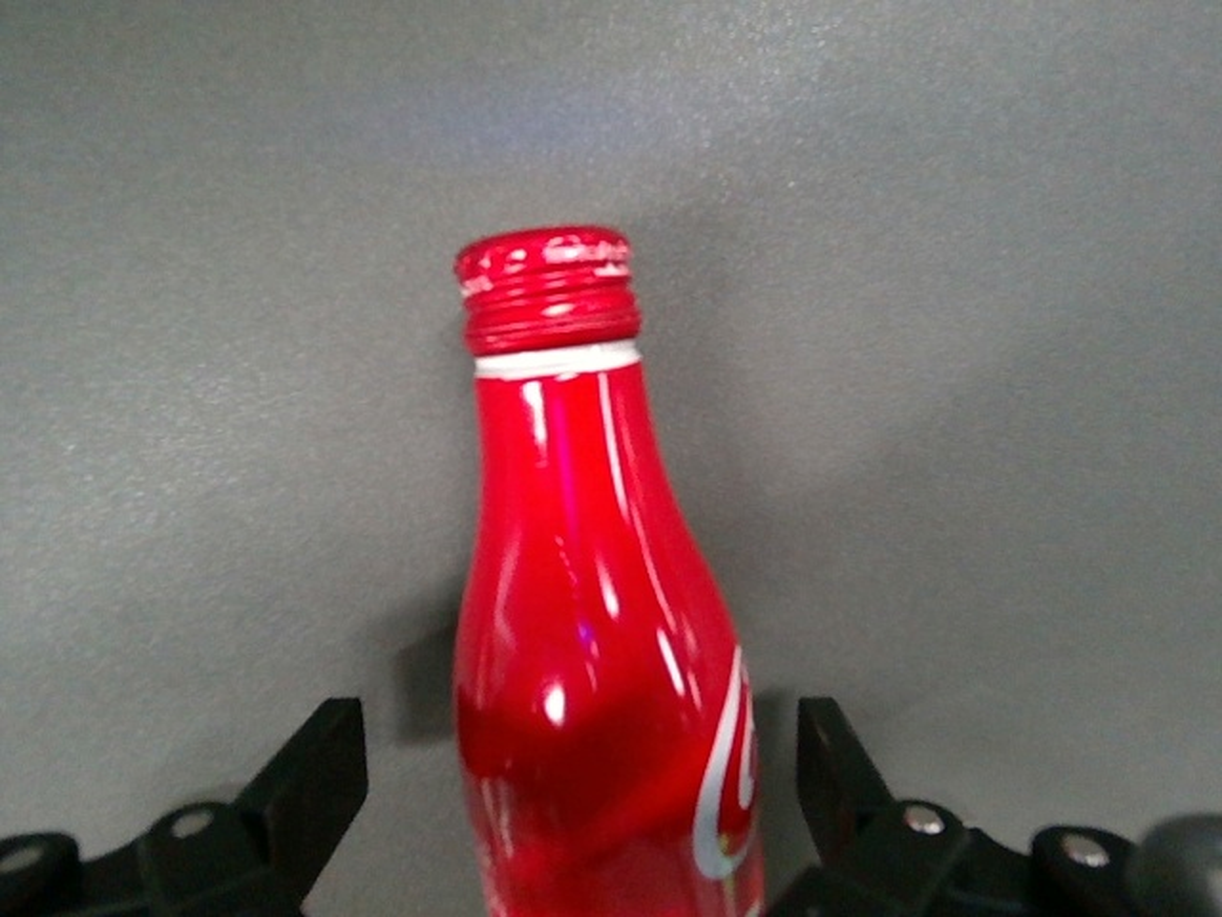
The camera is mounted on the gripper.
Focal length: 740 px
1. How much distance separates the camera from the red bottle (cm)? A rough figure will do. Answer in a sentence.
I'd estimate 12 centimeters.
